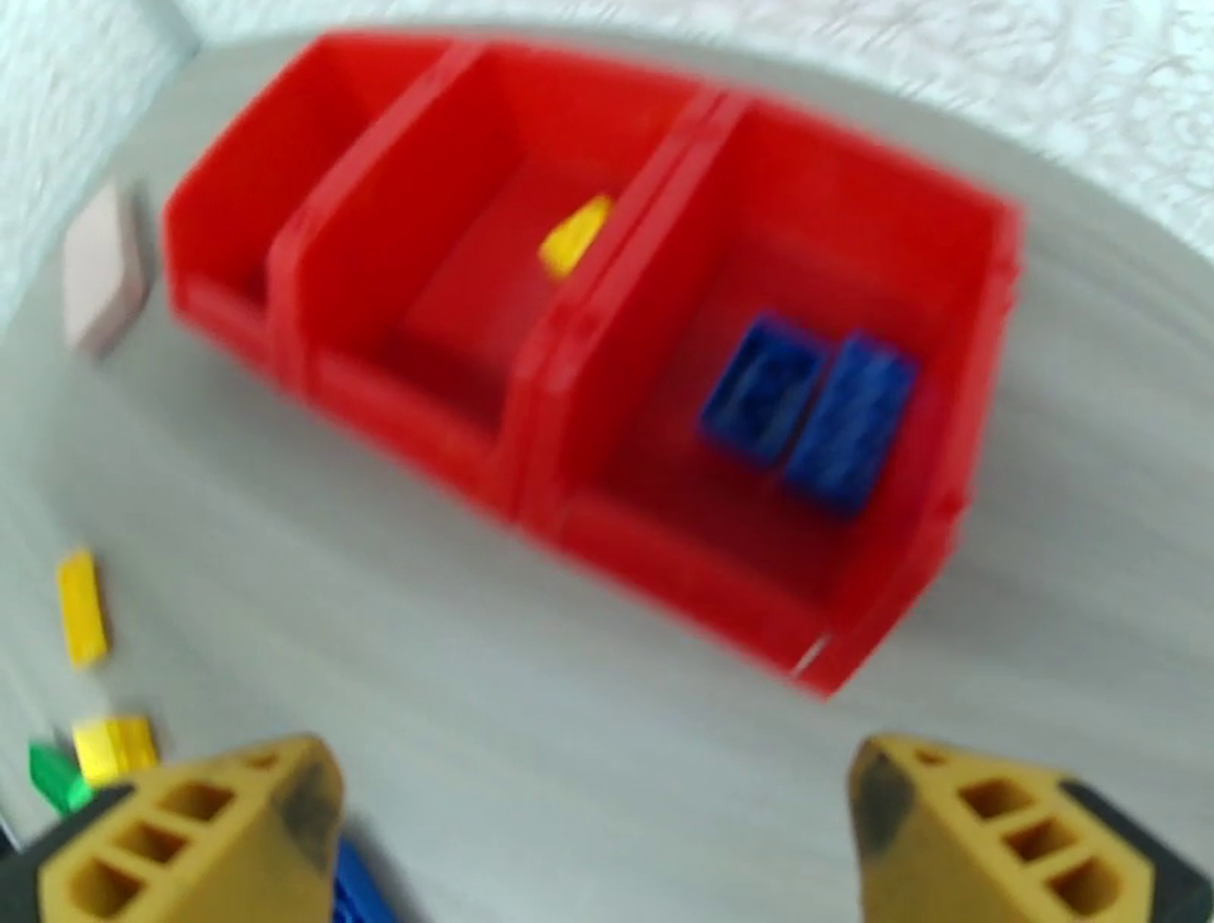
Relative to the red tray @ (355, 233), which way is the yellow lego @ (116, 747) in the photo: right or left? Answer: left
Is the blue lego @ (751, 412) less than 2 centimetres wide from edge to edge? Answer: no
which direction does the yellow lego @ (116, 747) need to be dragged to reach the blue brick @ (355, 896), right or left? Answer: right
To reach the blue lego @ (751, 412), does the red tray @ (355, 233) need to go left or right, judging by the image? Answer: right
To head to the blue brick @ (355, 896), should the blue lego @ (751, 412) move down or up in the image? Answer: down
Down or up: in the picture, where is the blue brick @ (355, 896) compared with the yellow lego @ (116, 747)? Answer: down
